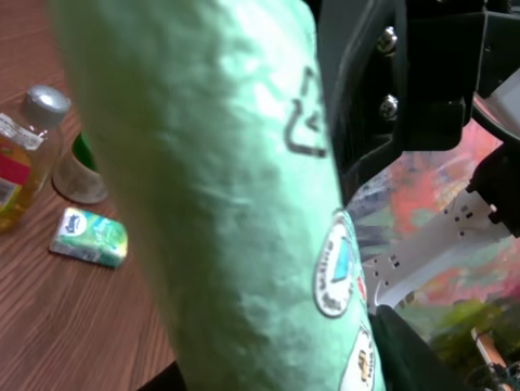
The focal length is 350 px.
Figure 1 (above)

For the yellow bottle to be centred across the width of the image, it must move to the right.
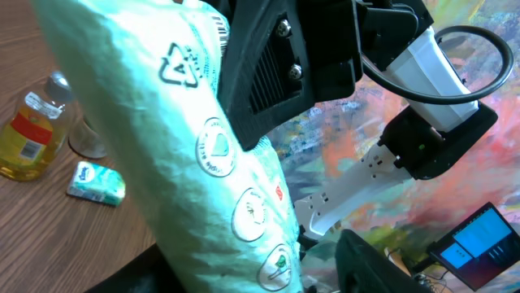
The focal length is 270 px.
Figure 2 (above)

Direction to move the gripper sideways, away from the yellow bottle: right.
